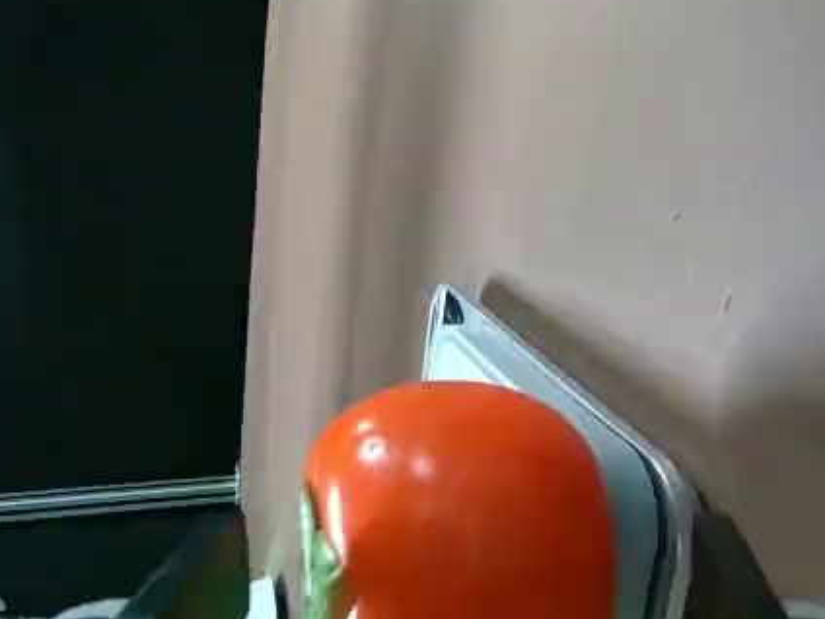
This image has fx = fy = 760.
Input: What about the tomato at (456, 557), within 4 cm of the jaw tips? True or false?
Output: True.
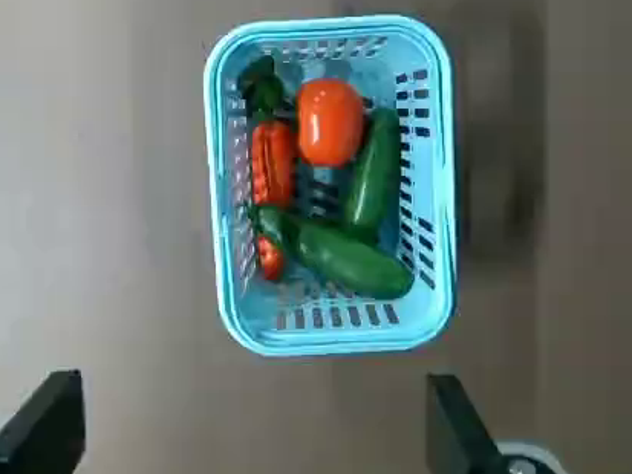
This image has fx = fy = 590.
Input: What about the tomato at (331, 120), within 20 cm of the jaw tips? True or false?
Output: False.
